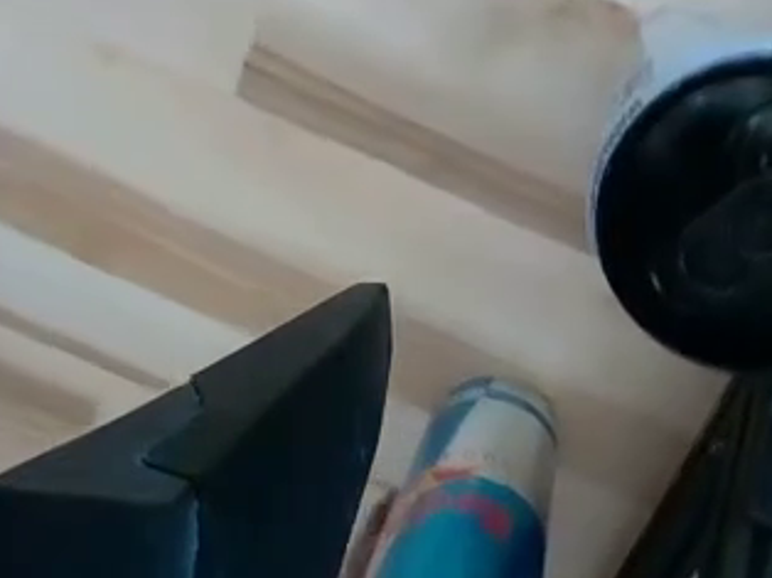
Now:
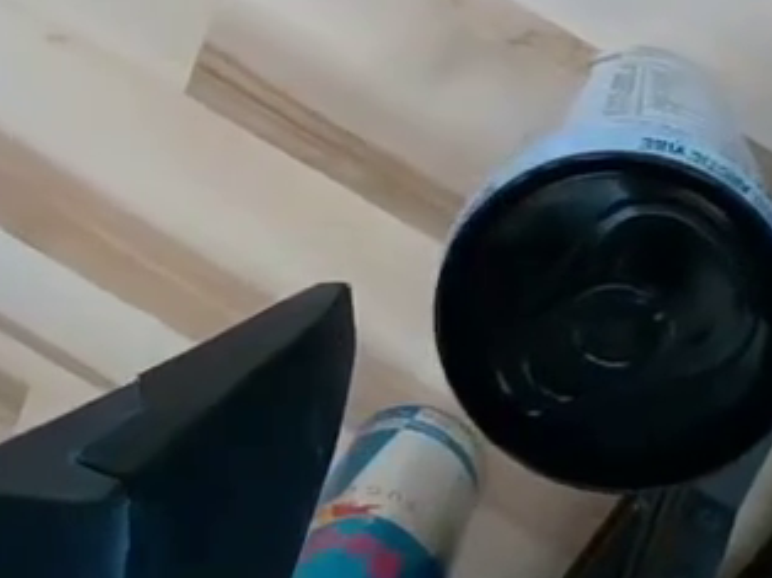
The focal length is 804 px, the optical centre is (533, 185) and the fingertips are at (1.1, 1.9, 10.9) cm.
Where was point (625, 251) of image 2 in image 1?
[768, 148]
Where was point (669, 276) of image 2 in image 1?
out of view
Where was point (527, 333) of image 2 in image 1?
[681, 235]
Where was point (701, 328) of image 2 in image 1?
out of view
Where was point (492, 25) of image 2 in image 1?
out of view
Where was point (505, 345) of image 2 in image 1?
[660, 249]
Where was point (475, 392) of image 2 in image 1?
[635, 297]
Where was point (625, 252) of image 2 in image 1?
[769, 148]
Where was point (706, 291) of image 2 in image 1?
out of view
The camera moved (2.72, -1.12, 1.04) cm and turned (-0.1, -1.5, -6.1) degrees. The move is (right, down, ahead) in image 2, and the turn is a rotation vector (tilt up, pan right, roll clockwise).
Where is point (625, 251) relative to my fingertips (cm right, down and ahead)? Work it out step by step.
Same point in image 1: (768, 148)
Lens distortion: small
With the camera's turn undone = (768, 148) rotated by (0.1, 1.5, 6.1) degrees = (794, 173)
Parallax in x = 794 - 625 = 169 px
Pixels from centre = 794 - 533 = 261 px
Depth = (focal length × move right - pixels from centre × move ahead) / parallax = (804 × 2.72 - 261 × 1.04) / 169 = (2186.88 - 271.44) / 169 = 1915.44 / 169 = 11.3 cm
Right of the camera = (x - centre x) × depth / focal length = (625 - 533) × 11.3 / 804 = 1.3 cm
Down from the camera = (y - centre y) × depth / focal length = (251 - 185) × 11.3 / 804 = 0.9 cm
Offset = (right, down, depth) - fingertips = (1.3, 0.9, 11.3) - (1.1, 1.9, 10.9) = (0.2, -1.0, 0.4) cm
Between the fingers? maybe
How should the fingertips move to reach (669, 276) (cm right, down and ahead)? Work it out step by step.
Same point in image 1: out of view, so can't triangulate
Depth ≈ 11.3 cm
Right of the camera = (x - centre x) × depth / focal length = (669 - 533) × 11.3 / 804 = 1.9 cm
Down from the camera = (y - centre y) × depth / focal length = (276 - 185) × 11.3 / 804 = 1.3 cm
Offset = (right, down, depth) - fingertips = (1.9, 1.3, 11.3) - (1.1, 1.9, 10.9) = (0.8, -0.6, 0.4) cm
Between the fingers? maybe
